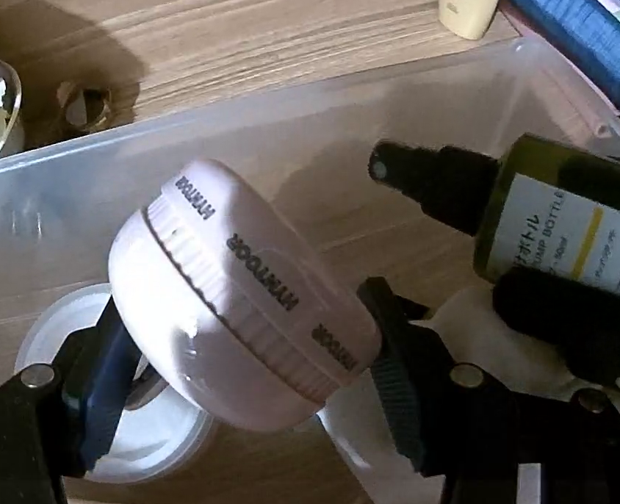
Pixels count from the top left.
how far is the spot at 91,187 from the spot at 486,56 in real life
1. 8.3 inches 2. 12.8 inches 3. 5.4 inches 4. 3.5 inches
3
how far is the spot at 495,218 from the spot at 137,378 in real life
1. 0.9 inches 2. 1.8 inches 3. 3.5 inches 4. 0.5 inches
3
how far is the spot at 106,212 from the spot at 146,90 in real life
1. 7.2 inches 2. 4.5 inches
2
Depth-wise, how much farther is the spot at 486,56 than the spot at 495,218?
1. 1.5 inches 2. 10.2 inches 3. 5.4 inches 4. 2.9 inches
1
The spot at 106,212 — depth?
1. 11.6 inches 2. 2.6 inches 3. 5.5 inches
3
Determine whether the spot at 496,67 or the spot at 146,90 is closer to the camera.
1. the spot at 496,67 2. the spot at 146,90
1
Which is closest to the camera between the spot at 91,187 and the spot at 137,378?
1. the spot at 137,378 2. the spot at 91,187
1
